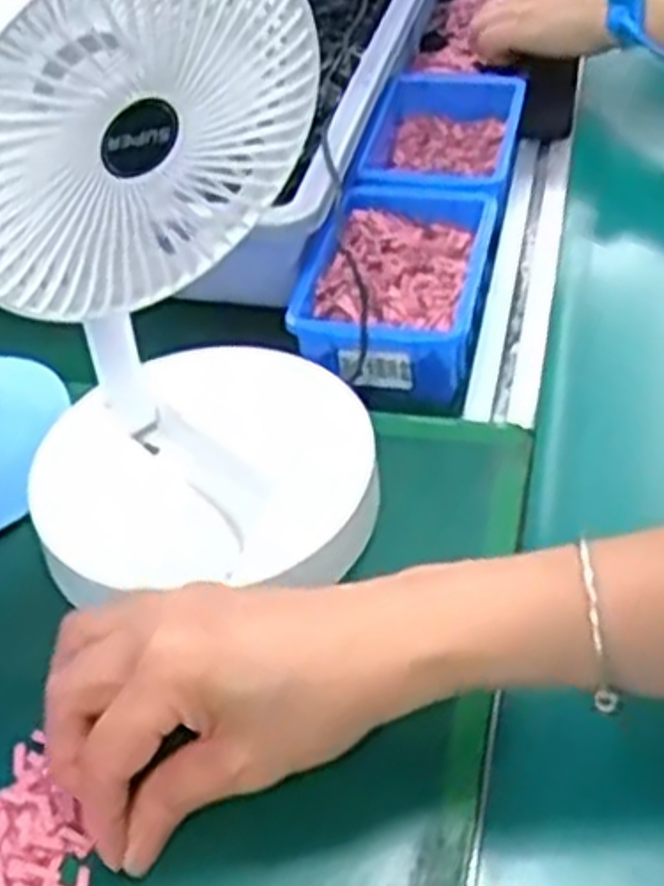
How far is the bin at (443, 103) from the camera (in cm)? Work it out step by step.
Opposite edges: (364, 135), (518, 134)
Real span ~ 10.3 cm
Apparent span = sqrt((518 - 364)**2 + (135 - 134)**2) = 154 px
Focal length ~ 1120 px
Depth = focal length * real span / apparent span = 1120 * 10.3 / 154 = 74.9 cm
